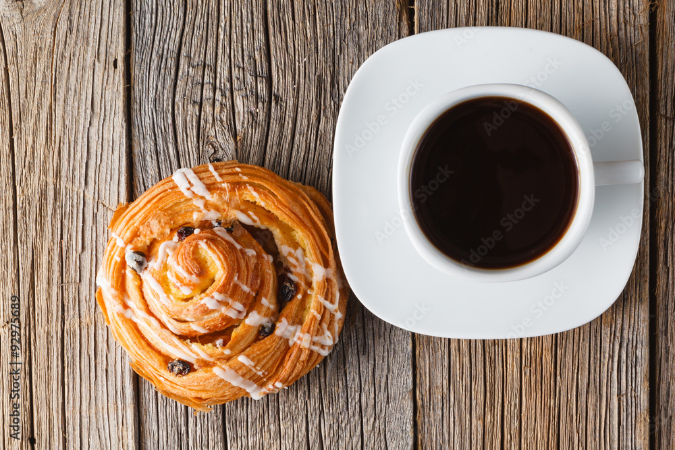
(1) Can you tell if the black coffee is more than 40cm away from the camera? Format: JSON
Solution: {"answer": false}
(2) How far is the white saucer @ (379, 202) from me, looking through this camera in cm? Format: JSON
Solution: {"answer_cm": 30.9}
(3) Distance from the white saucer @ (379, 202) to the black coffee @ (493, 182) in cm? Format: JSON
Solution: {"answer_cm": 5.5}
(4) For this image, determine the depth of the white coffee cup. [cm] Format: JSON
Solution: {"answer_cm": 27.1}
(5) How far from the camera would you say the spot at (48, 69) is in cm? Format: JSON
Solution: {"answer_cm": 37.9}
